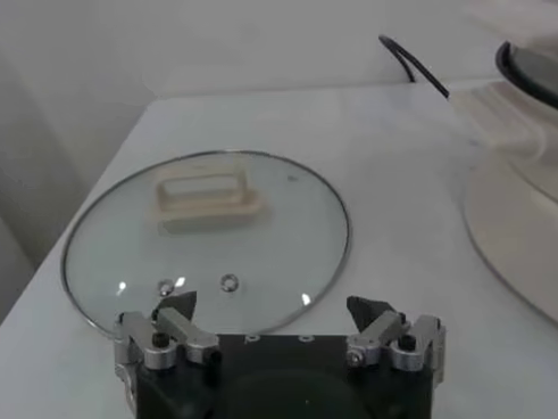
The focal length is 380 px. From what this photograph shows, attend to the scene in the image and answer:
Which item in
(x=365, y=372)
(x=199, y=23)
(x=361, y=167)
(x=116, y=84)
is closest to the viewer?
(x=365, y=372)

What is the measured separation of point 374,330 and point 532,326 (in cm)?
19.0

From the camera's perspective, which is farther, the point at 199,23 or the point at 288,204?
the point at 199,23

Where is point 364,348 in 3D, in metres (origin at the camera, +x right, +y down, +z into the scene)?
(0.033, 0.054, 0.146)

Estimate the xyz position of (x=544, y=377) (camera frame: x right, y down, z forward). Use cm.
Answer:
(17.2, 10.9, 25.3)

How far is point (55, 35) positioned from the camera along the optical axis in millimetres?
567

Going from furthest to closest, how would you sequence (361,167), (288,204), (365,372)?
(361,167) > (288,204) > (365,372)

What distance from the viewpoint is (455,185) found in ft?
1.369

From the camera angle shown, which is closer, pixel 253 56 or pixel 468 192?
pixel 468 192

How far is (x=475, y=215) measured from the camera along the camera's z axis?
340mm

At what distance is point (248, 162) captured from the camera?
17.82 inches

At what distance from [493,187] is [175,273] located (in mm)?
273

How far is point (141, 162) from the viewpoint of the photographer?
478 mm

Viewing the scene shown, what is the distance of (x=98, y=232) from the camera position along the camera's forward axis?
36.4 cm

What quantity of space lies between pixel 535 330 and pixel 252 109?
451 millimetres

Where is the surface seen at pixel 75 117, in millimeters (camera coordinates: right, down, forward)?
(-371, -166, 654)

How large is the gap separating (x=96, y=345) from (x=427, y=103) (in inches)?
21.43

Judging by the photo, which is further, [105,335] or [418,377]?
[105,335]

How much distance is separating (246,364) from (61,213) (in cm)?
80.1

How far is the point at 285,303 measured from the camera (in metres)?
0.296

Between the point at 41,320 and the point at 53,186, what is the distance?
1.782 feet

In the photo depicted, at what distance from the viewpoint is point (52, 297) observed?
310 mm

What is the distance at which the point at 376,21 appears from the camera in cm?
58.7
